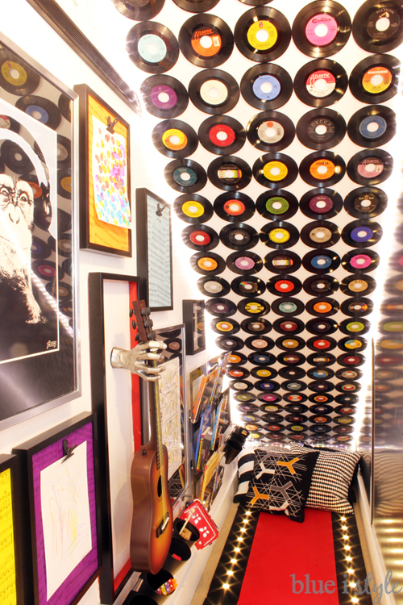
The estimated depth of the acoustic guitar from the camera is 116 centimeters.
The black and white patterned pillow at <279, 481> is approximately 44 centimeters in width.
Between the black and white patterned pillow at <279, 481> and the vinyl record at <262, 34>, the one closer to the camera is the vinyl record.
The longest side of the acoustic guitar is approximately 77 centimeters.
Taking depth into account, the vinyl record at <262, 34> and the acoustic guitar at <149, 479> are 138 centimeters apart.
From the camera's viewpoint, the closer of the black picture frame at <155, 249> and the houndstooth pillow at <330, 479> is the black picture frame.
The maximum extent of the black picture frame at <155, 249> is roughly 43 centimeters.
